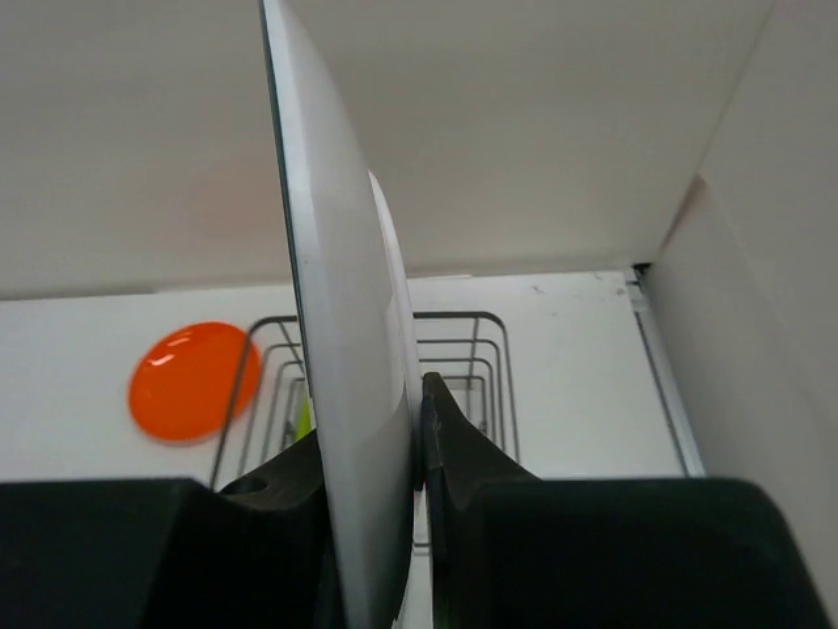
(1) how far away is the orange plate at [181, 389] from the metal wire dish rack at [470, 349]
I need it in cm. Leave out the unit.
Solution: 33.5
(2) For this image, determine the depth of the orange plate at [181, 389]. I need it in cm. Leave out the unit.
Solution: 58.9
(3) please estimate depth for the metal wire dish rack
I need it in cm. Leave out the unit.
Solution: 59.8
